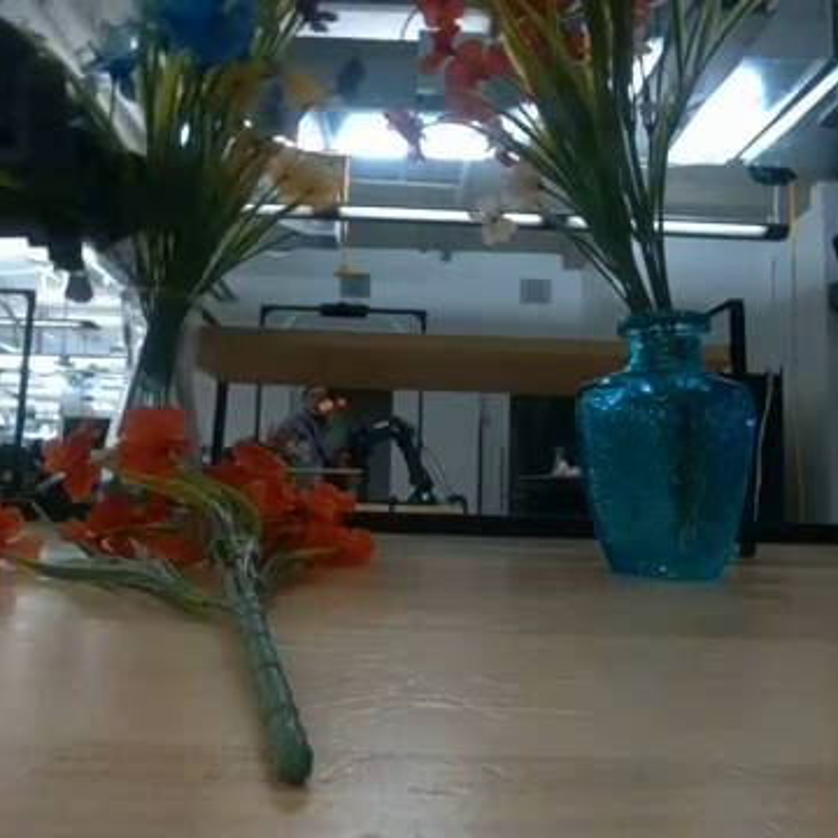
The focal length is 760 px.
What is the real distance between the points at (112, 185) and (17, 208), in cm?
5.1
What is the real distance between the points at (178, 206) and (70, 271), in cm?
11.0
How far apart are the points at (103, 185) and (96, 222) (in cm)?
3.2
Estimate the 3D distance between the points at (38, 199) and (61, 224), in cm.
8.9
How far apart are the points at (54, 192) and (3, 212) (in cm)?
7.5
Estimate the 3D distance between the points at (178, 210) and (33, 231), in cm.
7.8
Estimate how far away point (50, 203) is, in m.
0.354
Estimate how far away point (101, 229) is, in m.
0.412
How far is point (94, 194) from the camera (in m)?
0.393
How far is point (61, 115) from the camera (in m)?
0.337
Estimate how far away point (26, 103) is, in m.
0.332
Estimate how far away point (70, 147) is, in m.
0.338
